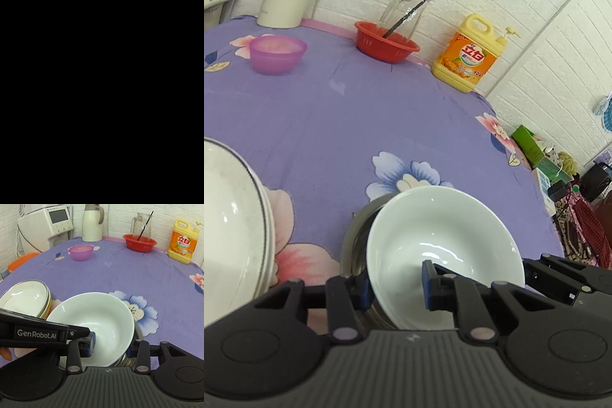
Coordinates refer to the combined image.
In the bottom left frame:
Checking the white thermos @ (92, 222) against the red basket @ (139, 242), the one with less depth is the red basket.
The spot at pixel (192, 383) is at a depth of 3.4 cm.
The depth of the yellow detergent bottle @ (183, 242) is 41.7 cm.
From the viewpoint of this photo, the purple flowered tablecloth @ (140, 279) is 34.6 cm away.
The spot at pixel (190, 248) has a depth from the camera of 41.2 cm.
